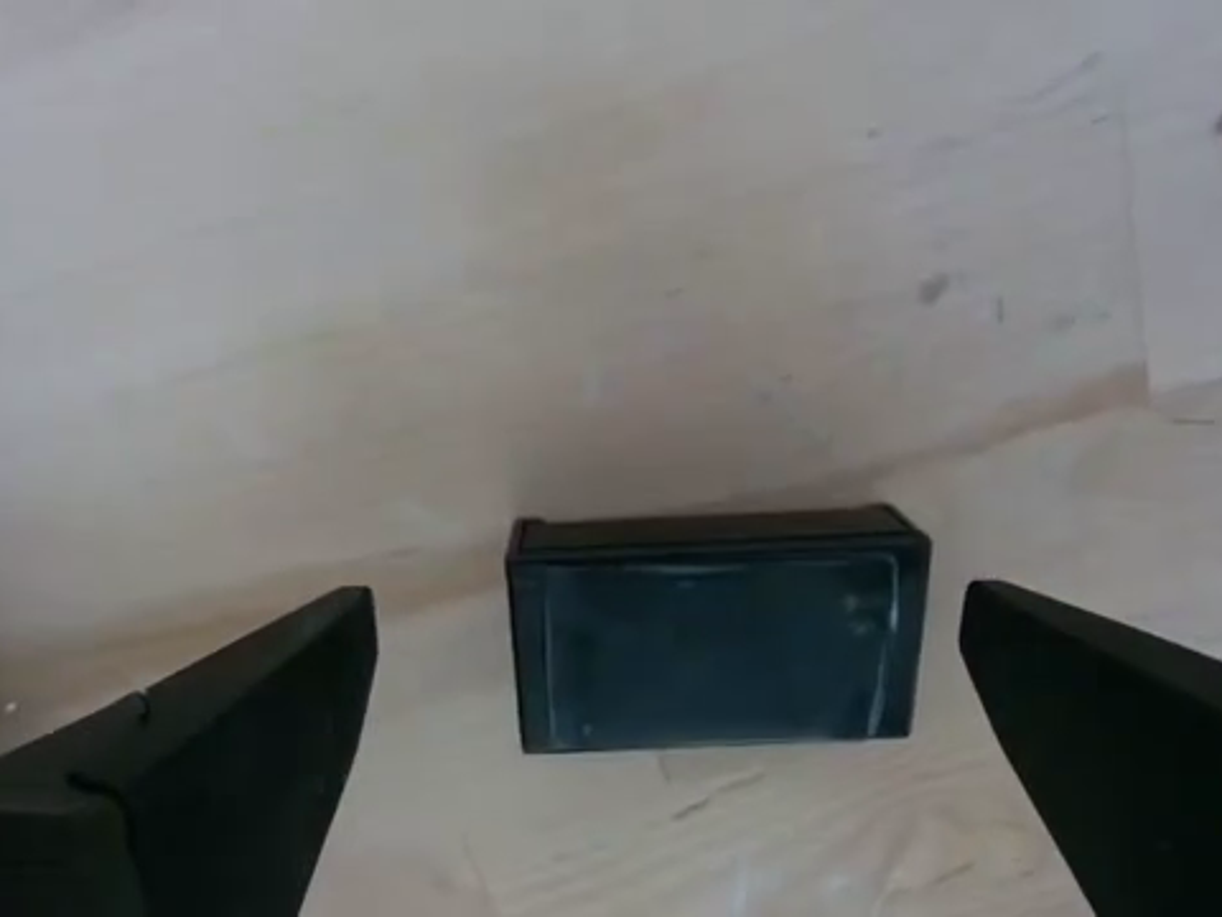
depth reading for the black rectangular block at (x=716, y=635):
5 inches.
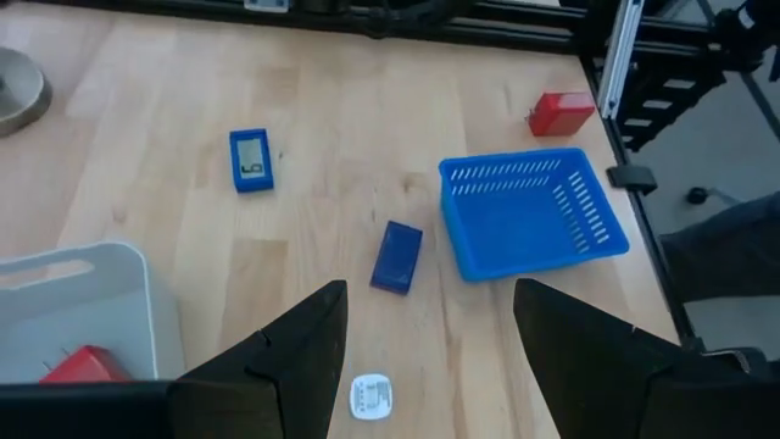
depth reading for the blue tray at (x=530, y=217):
16 inches.
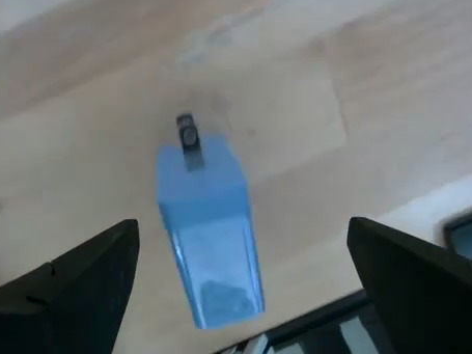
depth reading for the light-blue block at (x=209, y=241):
4 inches.
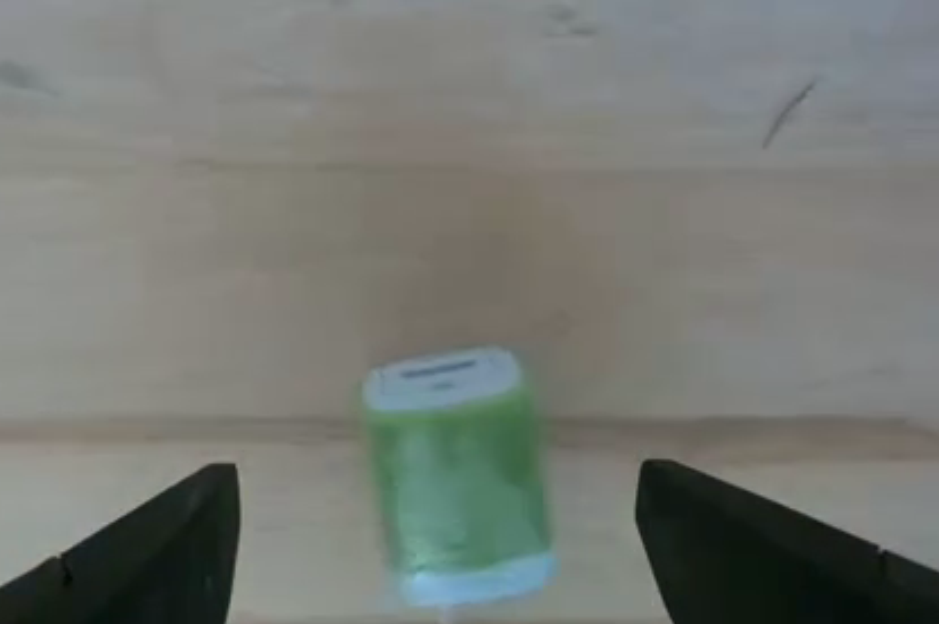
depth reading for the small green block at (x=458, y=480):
5 inches.
